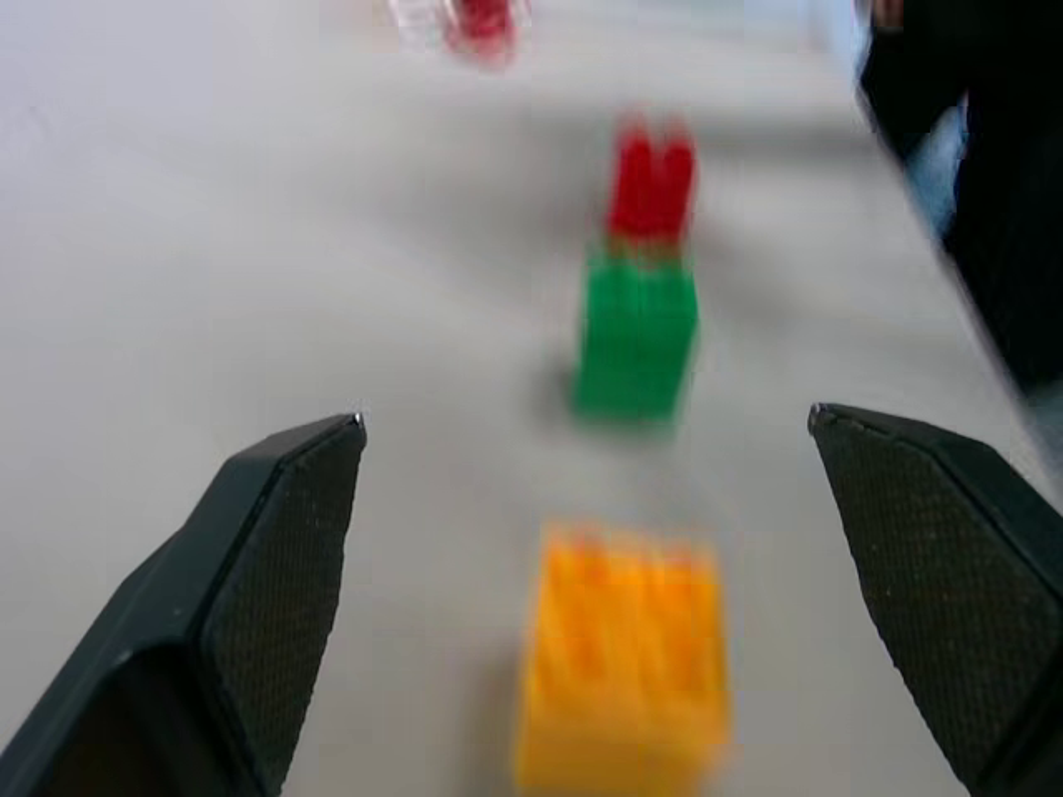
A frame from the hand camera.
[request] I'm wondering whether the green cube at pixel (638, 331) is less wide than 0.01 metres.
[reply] no
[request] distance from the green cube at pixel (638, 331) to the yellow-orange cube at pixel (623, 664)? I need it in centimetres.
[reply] 9.2 centimetres
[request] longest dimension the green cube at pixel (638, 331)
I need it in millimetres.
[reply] 46 millimetres
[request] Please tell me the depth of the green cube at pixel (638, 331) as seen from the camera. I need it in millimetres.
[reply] 174 millimetres
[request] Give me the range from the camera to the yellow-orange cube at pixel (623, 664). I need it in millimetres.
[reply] 106 millimetres
